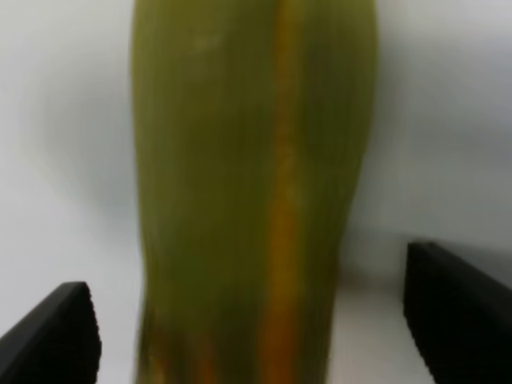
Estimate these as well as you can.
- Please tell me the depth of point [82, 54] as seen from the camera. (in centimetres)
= 13.7
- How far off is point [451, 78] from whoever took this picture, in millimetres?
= 103
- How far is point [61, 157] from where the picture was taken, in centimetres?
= 14.7
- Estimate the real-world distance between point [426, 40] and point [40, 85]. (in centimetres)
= 11.0
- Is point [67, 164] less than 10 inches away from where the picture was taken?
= yes
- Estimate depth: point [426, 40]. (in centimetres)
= 10.2
